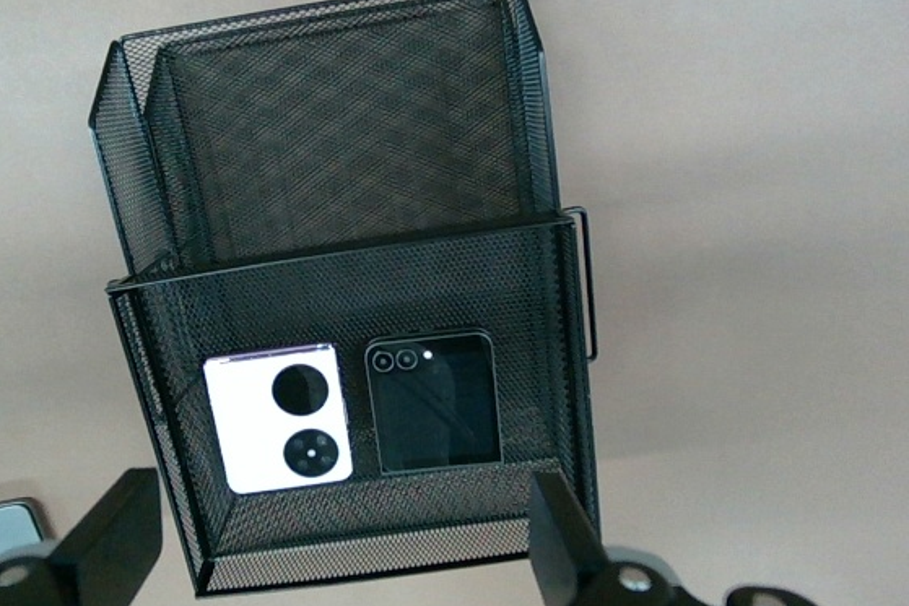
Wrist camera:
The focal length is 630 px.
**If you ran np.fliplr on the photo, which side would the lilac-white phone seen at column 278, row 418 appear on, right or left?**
right

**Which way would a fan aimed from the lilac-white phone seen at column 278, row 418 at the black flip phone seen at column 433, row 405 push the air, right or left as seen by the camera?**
right

